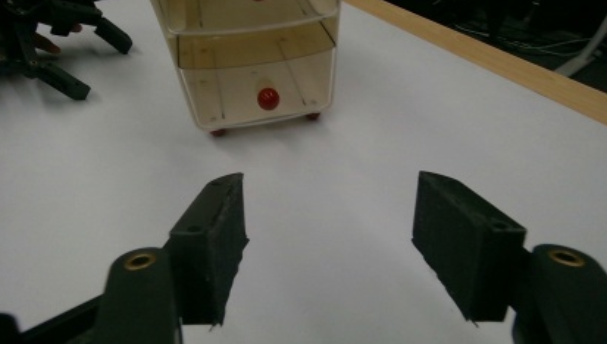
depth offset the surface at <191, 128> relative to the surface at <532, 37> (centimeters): -148.6
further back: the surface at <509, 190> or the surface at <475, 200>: surface at <509, 190>
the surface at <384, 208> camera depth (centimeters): 25.0
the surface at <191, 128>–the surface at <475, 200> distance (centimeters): 27.8
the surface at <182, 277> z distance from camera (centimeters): 7.0
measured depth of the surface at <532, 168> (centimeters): 27.9
